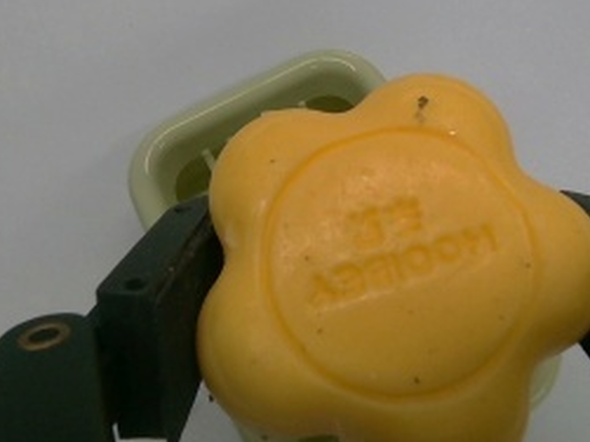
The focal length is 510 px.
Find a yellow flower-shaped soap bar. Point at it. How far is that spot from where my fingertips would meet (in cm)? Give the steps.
Where the fingertips would meet: pixel (379, 231), depth ≈ 11.4 cm
Yellow flower-shaped soap bar: pixel (414, 278), depth ≈ 6.4 cm
Ahead = object depth − fingertip depth = 6.4 − 11.4 = -5.0 cm
Right of the fingertips ≈ 0.0 cm
Down from the fingertips ≈ 0.3 cm
Straight-line distance = √(ahead² + right² + down²) = √((-5.0)² + 0.0² + 0.3²) = 5.0 cm
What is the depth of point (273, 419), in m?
0.063
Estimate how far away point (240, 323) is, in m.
0.064
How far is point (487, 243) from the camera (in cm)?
6.5
